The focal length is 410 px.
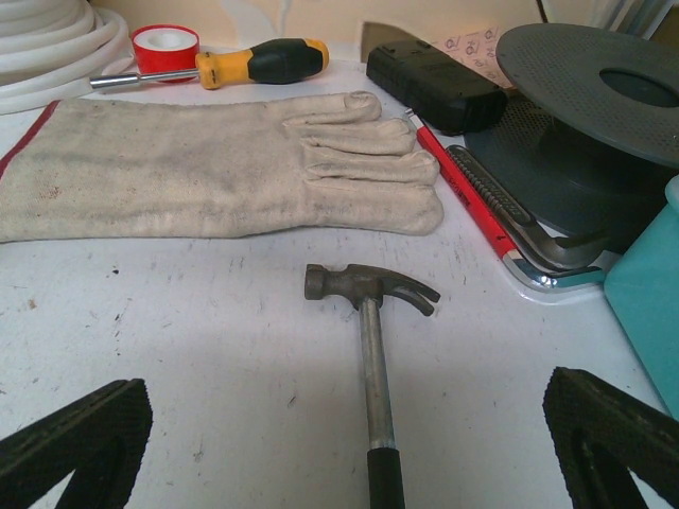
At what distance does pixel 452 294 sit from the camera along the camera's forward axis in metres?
0.220

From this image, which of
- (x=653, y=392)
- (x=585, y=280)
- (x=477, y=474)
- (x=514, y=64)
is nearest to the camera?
(x=477, y=474)

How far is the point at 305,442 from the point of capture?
0.527 ft

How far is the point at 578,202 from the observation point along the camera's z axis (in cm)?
27.5

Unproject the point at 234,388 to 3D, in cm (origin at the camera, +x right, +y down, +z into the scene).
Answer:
(-4.2, 5.6, 17.1)

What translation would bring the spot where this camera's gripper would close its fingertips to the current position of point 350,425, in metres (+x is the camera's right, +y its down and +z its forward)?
(0.005, 0.037, 0.072)

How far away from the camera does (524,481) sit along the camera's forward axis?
0.161 m

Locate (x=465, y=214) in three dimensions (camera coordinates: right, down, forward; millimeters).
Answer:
(82, -24, 264)

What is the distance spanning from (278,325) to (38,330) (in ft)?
0.338

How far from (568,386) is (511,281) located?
155 millimetres

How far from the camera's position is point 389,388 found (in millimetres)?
180

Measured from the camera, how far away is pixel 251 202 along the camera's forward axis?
21.6cm

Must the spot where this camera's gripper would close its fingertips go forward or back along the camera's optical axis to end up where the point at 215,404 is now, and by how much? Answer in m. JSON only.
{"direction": "forward", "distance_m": 0.070}

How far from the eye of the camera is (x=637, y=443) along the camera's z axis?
0.065m

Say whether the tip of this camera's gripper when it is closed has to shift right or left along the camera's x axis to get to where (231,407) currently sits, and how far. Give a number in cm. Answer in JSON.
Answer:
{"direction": "left", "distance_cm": 4.3}

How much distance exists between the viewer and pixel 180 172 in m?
0.224

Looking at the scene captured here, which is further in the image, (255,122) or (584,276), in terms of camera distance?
(255,122)

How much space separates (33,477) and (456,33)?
18.16 inches

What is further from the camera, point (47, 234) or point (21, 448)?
point (47, 234)

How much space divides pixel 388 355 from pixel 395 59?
25.8 centimetres

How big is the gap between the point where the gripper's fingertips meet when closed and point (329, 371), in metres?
0.088

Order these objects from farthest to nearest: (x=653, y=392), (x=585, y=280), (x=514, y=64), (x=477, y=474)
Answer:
(x=514, y=64), (x=585, y=280), (x=653, y=392), (x=477, y=474)

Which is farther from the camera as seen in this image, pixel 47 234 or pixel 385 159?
pixel 385 159

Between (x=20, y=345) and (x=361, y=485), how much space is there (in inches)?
5.93

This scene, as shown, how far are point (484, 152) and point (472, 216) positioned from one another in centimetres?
7.2

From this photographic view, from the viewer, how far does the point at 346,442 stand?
163 mm

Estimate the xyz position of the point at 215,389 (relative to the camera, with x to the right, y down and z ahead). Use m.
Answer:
(-0.050, 0.057, 0.170)
